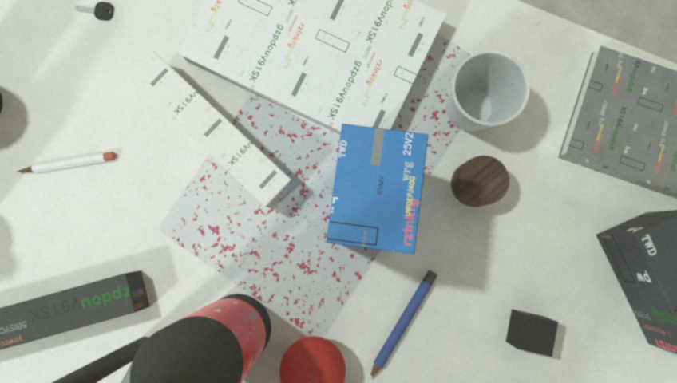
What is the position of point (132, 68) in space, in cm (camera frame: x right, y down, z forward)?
(-24.1, -14.4, 56.9)

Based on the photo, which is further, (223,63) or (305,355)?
(223,63)

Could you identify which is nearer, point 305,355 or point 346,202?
point 346,202

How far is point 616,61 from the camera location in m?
0.54

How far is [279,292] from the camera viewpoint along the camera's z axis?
1.783 ft

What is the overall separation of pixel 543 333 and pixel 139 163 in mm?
477

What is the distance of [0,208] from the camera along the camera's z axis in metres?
0.56

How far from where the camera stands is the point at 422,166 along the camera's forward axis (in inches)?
14.98

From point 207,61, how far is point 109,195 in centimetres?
18.9

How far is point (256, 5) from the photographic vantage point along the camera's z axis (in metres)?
0.54

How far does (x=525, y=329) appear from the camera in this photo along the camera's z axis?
50.2 centimetres

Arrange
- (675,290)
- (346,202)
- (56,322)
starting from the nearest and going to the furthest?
(346,202) → (675,290) → (56,322)

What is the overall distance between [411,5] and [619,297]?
15.61 inches

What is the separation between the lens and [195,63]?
1.804ft

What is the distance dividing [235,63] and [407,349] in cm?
36.7

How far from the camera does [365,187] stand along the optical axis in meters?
0.38

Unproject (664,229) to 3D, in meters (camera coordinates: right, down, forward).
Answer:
(0.315, 0.037, 0.470)

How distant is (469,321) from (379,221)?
231 millimetres

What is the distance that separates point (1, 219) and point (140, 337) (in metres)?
0.21

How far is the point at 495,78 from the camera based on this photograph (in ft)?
1.71

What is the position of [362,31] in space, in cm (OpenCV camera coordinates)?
(2.6, -17.6, 53.5)

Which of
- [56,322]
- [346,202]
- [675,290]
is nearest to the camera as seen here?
[346,202]

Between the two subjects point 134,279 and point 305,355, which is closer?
point 305,355
